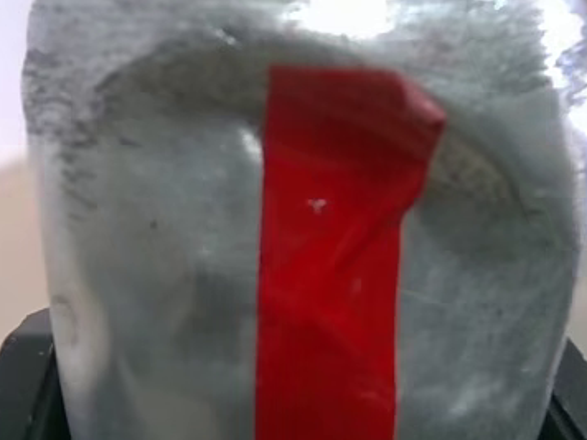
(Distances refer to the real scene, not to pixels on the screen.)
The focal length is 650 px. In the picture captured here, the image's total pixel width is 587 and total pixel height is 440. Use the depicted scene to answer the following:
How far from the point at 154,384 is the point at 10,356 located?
0.071 ft

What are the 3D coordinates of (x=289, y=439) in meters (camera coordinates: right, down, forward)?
(0.000, 0.019, 0.057)

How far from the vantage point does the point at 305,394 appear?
5.6cm

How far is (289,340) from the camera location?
5.5 centimetres

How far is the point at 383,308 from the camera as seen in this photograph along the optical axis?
0.185 feet

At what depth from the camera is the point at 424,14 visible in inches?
2.35

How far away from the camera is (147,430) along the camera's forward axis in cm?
5.8

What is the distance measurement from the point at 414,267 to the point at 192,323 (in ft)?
0.064

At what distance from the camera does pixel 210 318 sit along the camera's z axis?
0.182 feet

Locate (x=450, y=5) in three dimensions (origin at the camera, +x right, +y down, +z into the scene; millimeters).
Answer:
(13, -18, 60)

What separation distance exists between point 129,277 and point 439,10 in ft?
0.117

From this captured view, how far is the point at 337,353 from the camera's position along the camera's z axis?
55 millimetres

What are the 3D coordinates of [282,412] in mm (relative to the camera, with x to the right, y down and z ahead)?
(-1, 17, 56)

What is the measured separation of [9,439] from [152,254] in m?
0.023

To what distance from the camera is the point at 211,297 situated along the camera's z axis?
0.055 meters

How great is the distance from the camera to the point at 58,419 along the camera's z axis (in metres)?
0.063
